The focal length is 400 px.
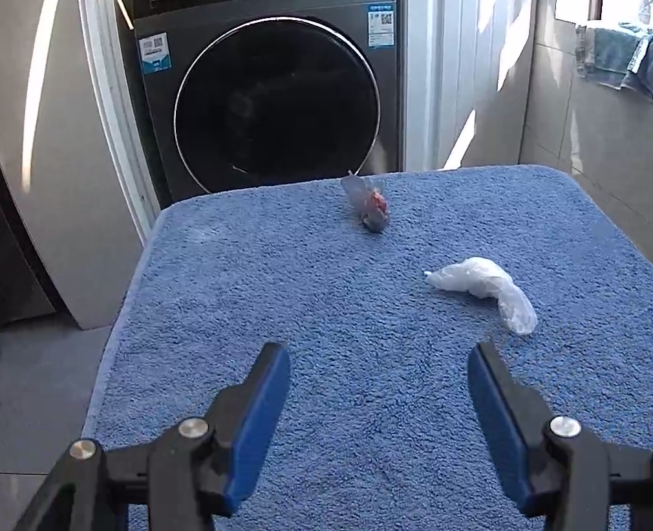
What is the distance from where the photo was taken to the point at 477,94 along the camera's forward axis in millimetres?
961

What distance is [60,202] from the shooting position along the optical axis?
0.785 metres

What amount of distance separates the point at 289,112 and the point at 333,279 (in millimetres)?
591

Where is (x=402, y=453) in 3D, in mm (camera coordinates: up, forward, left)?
(-128, 244, -48)

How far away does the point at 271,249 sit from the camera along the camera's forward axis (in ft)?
1.412

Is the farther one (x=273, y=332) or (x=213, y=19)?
(x=213, y=19)

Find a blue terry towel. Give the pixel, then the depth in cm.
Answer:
(385,490), 22.5 cm

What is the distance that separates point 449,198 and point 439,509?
372mm

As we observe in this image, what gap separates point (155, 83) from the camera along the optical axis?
75.3cm

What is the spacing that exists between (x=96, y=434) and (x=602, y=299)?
18.68 inches

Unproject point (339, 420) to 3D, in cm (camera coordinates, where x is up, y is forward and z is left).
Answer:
(-11.2, 27.3, -0.7)

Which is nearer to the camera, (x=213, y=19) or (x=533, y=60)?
(x=213, y=19)

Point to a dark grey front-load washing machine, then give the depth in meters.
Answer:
(269, 89), 0.806 meters

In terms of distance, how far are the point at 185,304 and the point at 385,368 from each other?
0.202 metres

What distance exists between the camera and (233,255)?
43.1 centimetres

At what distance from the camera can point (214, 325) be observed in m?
0.353

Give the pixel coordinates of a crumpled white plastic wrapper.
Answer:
(482, 286)

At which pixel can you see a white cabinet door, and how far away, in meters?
[476, 57], 0.889 meters

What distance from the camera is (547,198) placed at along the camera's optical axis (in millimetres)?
462

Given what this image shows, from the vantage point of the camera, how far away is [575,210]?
43.6cm

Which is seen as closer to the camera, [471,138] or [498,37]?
[498,37]
